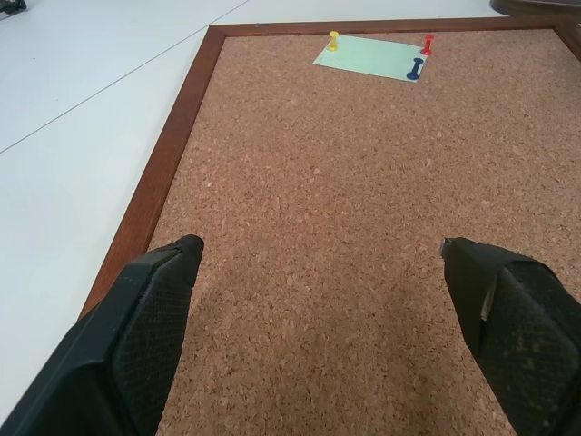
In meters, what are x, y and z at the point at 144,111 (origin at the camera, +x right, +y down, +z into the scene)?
(-0.105, -0.080, 0.259)

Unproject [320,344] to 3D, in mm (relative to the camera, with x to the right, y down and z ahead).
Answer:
(12, 48, 137)

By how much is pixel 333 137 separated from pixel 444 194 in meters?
0.07

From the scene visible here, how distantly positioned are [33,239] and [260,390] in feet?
0.49

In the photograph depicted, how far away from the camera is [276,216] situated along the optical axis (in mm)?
177

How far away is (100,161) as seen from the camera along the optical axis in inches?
8.98

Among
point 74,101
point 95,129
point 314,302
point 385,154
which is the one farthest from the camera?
point 74,101

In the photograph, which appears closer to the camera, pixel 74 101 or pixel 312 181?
pixel 312 181

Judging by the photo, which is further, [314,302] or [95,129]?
[95,129]

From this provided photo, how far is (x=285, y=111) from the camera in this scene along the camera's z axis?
230mm

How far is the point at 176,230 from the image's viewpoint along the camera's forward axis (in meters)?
0.18

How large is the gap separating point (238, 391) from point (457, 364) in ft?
0.26

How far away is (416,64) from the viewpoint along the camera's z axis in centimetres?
25.0

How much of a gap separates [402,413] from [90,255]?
0.16m

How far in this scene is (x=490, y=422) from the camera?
0.12 metres

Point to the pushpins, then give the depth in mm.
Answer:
(417, 69), 246 mm

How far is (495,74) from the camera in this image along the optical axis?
0.24m

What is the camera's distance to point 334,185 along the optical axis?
0.613 ft
